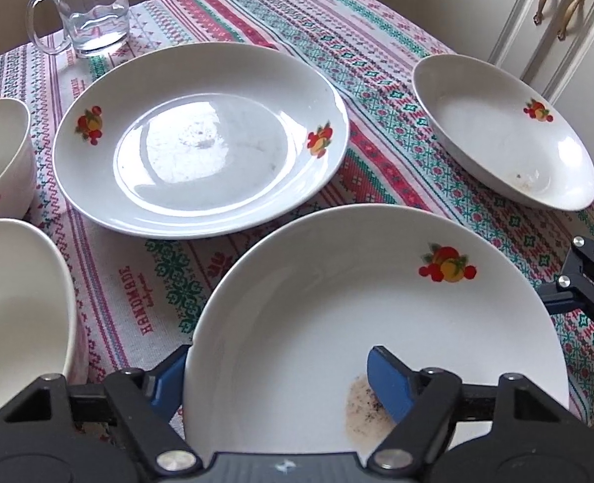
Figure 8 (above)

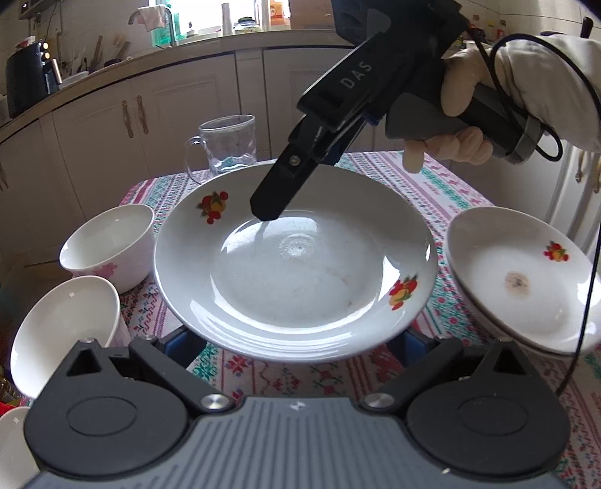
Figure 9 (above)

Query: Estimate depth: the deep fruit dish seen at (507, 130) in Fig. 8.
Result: 289 mm
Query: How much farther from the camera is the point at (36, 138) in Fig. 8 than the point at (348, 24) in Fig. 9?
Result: 70 mm
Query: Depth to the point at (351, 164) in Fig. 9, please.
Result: 440 mm
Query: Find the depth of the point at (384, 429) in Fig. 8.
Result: 146 mm
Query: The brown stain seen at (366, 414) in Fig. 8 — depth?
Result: 148 mm
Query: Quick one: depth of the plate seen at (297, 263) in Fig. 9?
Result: 184 mm
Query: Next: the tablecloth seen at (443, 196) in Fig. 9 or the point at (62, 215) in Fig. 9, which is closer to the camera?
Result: The tablecloth seen at (443, 196) in Fig. 9
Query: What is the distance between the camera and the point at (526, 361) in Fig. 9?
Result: 63 mm
